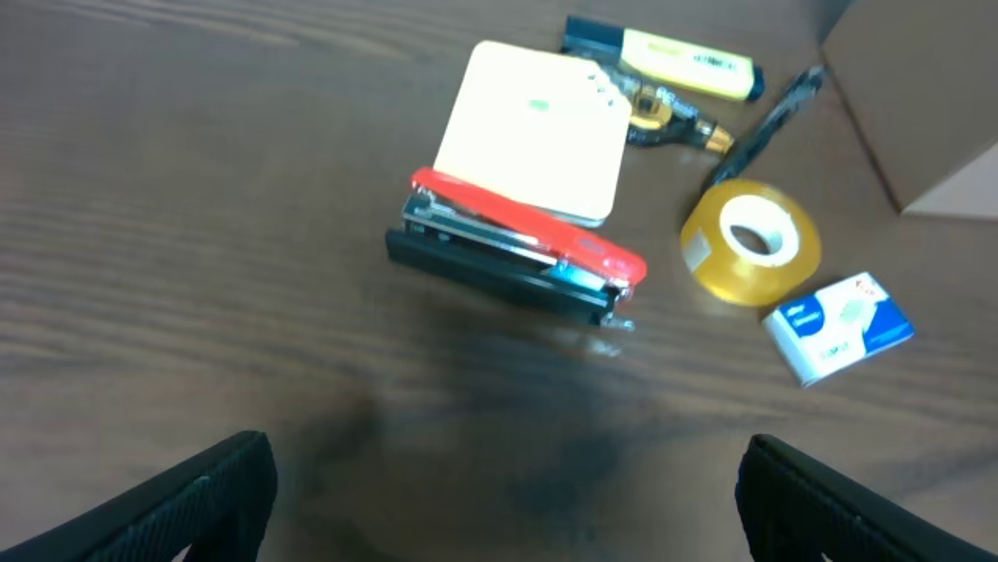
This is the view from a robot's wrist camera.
Two claims: the tape roll is to the left of the stapler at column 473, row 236, or the tape roll is to the right of the stapler, from the camera's view. Which direction appears in the false claim: right or left?
left
Suppose this photo were printed on window glass so it reads correctly from indoors. Seen from outdoors, is the stapler to the right or left of the tape roll?
right
